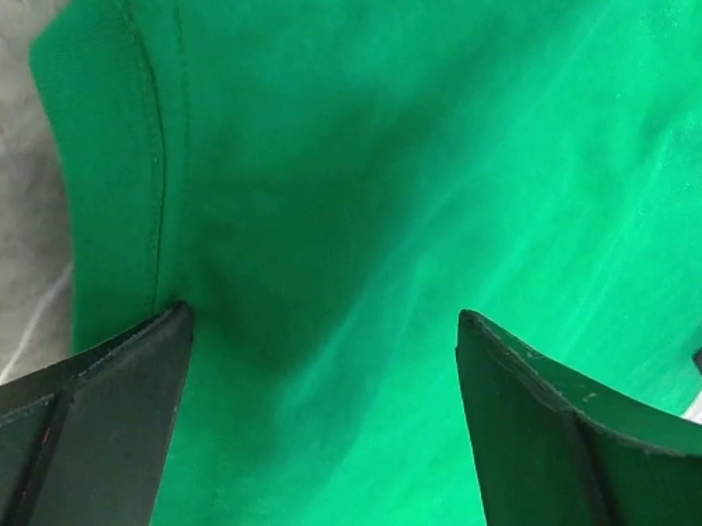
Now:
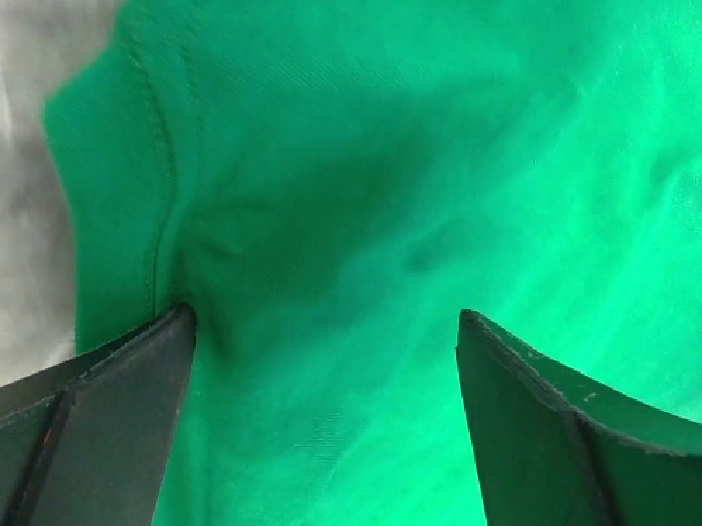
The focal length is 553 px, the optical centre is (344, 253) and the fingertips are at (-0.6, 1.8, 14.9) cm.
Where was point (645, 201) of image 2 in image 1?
[637, 156]
